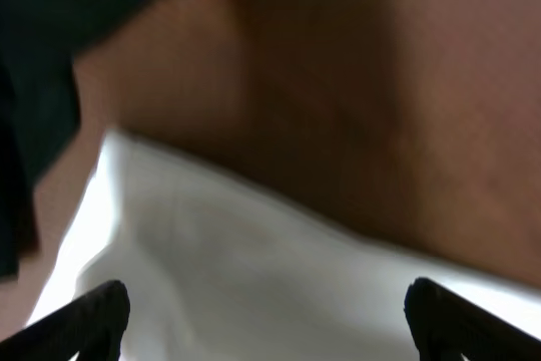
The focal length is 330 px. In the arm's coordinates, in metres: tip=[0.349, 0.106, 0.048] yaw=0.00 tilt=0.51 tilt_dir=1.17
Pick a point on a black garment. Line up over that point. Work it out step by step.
Black garment: pixel (16, 39)
Spot straight below the gripper: (239, 253)
Offset right in the image: about -0.086 m
Offset up in the image: about 0.086 m
Image right, in the arm's axes = (cos(yaw), sin(yaw)) = (cos(0.00), sin(0.00)) = (1.000, 0.000)
Image up, in the arm's axes = (-sin(yaw), cos(yaw)) = (0.000, 1.000)
Move = offset right * image right + offset up * image up = -0.086 * (1.000, 0.000) + 0.086 * (0.000, 1.000) = (-0.086, 0.086) m
Target = tip + move = (0.349, 0.106) + (-0.086, 0.086) = (0.263, 0.192) m
Length of the move = sqrt((-0.086)^2 + 0.086^2) = 0.122 m
Lined up before moving (within 0.02 m)? 0.122 >= 0.02, so no
